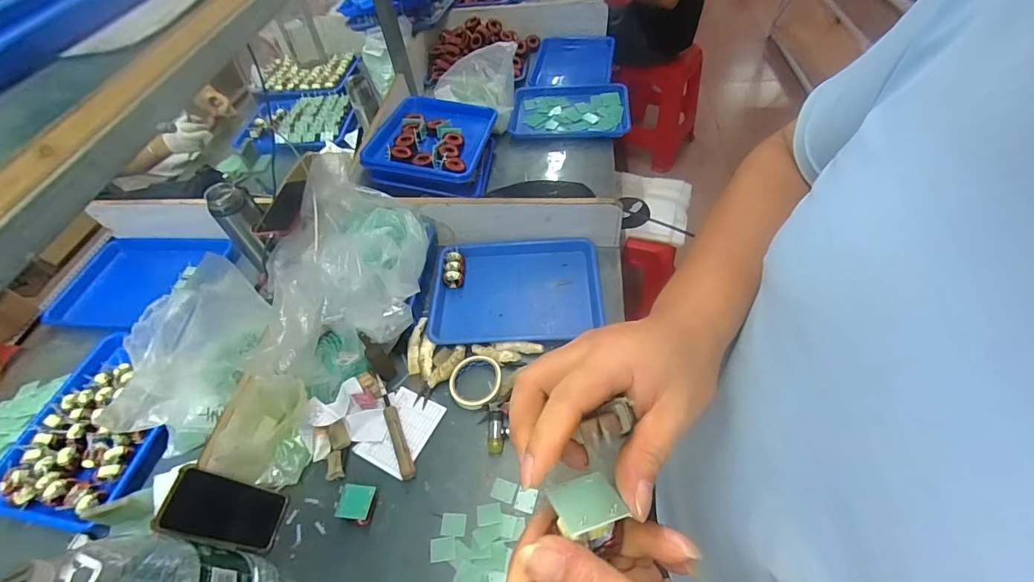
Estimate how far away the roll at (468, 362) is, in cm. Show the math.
Endpoints: (474, 355), (474, 410)
Actual size ~ 9.7 cm
Apparent size = 410 - 355 = 55 px
Focal length ~ 440 px
Distance = focal length * actual size / apparent size = 440 * 9.7 / 55 = 77.6 cm
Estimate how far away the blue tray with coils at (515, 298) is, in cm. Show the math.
Endpoints: (431, 298), (601, 290)
Actual size ~ 34.2 cm
Apparent size = sqrt((601 - 431)**2 + (298 - 290)**2) = 170 px
Distance = focal length * actual size / apparent size = 440 * 34.2 / 170 = 88.5 cm
